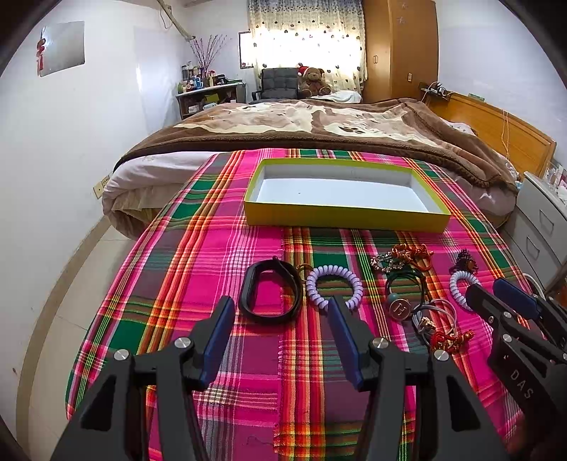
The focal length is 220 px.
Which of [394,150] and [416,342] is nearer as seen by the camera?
[416,342]

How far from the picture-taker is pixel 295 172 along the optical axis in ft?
1.20

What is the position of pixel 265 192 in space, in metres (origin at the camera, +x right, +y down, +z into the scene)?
(-0.022, -0.081, 0.333)

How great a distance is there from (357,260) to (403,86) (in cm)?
217.3

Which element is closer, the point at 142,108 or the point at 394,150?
the point at 394,150

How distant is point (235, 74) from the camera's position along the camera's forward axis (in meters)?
2.04

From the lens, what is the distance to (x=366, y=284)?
0.20 meters

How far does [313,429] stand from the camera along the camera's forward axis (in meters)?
0.11

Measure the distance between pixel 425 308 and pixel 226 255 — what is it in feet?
0.71

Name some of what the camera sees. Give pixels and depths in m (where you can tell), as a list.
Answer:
- brown blanket (319, 123)
- purple coil bracelet (335, 285)
- empty yellow box (345, 215): 0.247 m
- round pendant (400, 307): 0.166 m
- pale blue coil bracelet (460, 287)
- plaid cloth (220, 255): 0.237 m

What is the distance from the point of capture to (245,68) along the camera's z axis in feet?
6.56

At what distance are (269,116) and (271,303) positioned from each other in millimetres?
1113

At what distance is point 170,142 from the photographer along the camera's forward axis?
61.4cm

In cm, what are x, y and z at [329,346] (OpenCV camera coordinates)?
(3.9, 8.1, 15.8)

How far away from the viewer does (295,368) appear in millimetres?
145

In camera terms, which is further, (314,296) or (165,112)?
(165,112)

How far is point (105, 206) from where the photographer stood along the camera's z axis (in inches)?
24.14

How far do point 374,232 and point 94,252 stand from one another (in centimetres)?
144.3
